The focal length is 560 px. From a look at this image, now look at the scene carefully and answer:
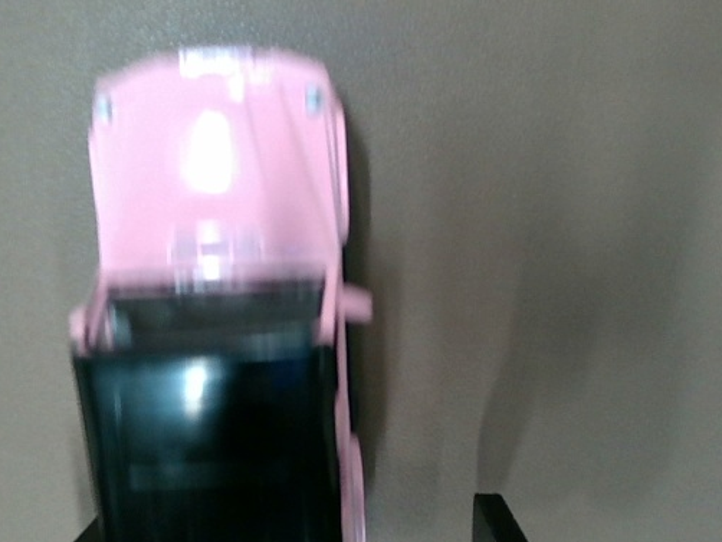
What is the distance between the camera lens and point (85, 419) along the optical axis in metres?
0.10

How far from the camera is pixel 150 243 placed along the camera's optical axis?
119mm

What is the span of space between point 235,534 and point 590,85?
0.399 feet

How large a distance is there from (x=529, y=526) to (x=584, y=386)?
41mm

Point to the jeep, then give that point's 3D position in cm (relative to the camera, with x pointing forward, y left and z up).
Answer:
(219,360), at (9.6, 2.5, -1.6)

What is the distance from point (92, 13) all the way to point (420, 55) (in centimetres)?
7.2

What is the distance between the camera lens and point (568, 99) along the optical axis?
12.9cm

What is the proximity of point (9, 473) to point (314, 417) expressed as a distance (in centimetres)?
9.4

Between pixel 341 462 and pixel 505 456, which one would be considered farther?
pixel 505 456

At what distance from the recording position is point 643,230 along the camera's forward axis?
13.5 cm

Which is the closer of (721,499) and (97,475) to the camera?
(97,475)

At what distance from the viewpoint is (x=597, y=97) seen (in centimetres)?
12.9

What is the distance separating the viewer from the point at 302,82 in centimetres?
12.0

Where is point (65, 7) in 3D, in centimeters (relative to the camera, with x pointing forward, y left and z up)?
(12.0, 6.4, 5.7)

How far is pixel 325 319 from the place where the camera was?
104 mm

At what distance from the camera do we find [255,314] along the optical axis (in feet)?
0.34

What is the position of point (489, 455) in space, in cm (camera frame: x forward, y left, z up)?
(14.3, -3.3, -4.8)

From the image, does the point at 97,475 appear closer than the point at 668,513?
Yes
